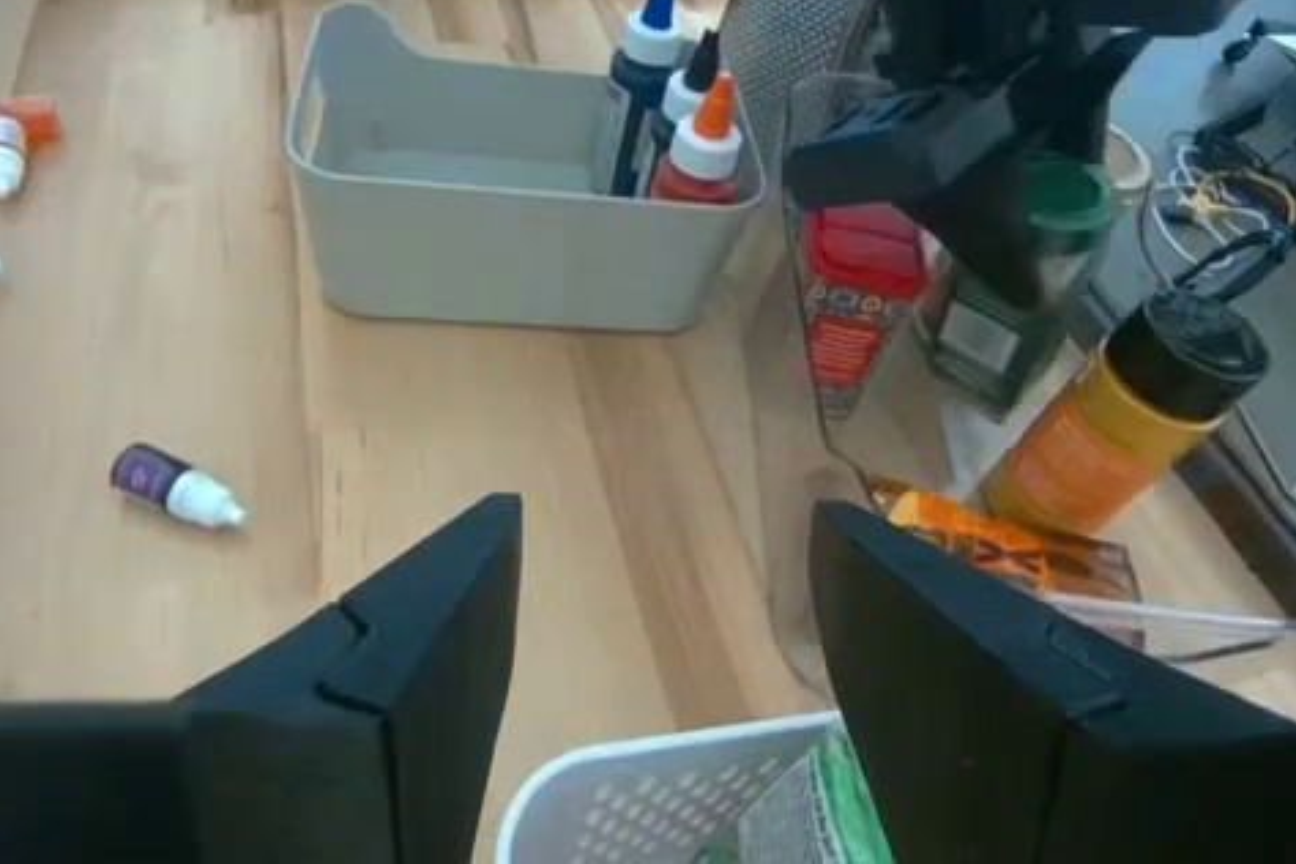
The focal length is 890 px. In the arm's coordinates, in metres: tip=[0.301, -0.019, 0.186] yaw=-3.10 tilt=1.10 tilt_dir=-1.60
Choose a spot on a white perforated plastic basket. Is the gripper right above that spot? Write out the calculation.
White perforated plastic basket: pixel (627, 799)
Spot straight below the gripper: below the picture
Error right in the picture ≈ 0.017 m
Error up in the picture ≈ 0.012 m
Picture right, in the arm's axes = (cos(yaw), sin(yaw)) = (cos(-3.10), sin(-3.10)) = (-0.999, -0.042)
Picture up, in the arm's axes = (-sin(yaw), cos(yaw)) = (0.042, -0.999)
Move = error right × picture right + error up × picture up = 0.017 × (-0.999, -0.042) + 0.012 × (0.042, -0.999) = (-0.016, -0.013) m
Goal = tip + move = (0.301, -0.019) + (-0.016, -0.013) = (0.285, -0.032) m
Length of the move = √((-0.016)² + (-0.013)²) = 0.021 m
Lined up (within 0.02 m)? 0.021 ≥ 0.02, so no
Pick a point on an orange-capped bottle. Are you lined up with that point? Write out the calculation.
Orange-capped bottle: pixel (695, 168)
Spot straight below the gripper: below the picture
Error right in the picture ≈ 0.043 m
Error up in the picture ≈ 0.245 m
Picture right, in the arm's axes = (cos(yaw), sin(yaw)) = (cos(-3.10), sin(-3.10)) = (-0.999, -0.042)
Picture up, in the arm's axes = (-sin(yaw), cos(yaw)) = (0.042, -0.999)
Move = error right × picture right + error up × picture up = 0.043 × (-0.999, -0.042) + 0.245 × (0.042, -0.999) = (-0.033, -0.247) m
Goal = tip + move = (0.301, -0.019) + (-0.033, -0.247) = (0.268, -0.266) m
Length of the move = √((-0.033)² + (-0.247)²) = 0.249 m
Lined up (within 0.02 m)? 0.249 ≥ 0.02, so no
